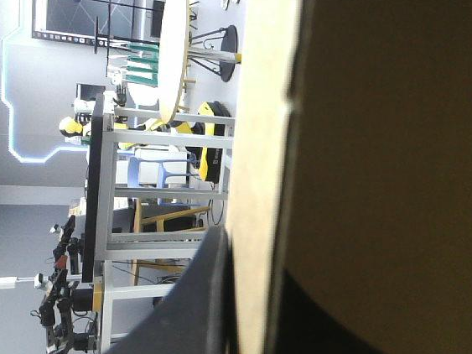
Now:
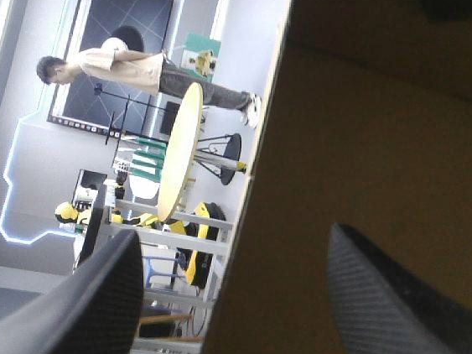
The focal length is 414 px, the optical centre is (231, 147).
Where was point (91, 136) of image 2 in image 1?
[80, 48]
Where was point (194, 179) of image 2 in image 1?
[194, 81]
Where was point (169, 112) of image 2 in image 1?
[157, 12]
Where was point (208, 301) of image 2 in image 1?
[223, 193]
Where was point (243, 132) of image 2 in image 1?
[235, 20]
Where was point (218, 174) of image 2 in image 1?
[217, 71]
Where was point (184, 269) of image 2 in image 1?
[197, 167]
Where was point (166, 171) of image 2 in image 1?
[161, 71]
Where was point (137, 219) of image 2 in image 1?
[143, 125]
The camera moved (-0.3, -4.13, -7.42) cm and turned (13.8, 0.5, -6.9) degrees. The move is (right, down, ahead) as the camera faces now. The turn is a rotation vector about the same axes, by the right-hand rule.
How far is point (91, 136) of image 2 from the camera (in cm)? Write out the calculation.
Match in image 1: (80, 48)
Lens distortion: small
Without the rotation = (80, 48) rotated by (-13.8, -0.5, 6.9) degrees = (88, 132)
Shift in y = 132 - 136 = -4 px, too small to triangulate
Depth by eye ≈ 555.9 cm
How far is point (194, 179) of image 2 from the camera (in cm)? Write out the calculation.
Match in image 1: (194, 81)
Lens distortion: small
Without the rotation = (194, 81) rotated by (-13.8, -0.5, 6.9) degrees = (193, 177)
Shift in y = 177 - 179 = -2 px, too small to triangulate
Depth by eye ≈ 466.3 cm
